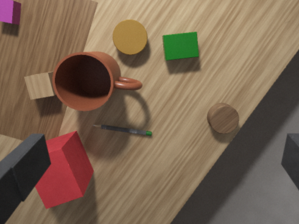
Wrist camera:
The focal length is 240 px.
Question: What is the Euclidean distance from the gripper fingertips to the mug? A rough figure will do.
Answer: Around 30 cm.

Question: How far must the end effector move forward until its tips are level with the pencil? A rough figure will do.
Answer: Around 25 cm.

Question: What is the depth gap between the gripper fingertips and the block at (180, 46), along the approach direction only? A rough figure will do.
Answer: Around 27 cm.

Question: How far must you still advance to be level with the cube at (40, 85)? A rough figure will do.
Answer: Around 23 cm.

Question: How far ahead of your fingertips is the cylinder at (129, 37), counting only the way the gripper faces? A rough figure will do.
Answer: Around 27 cm.

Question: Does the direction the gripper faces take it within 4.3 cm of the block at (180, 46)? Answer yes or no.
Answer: Yes.

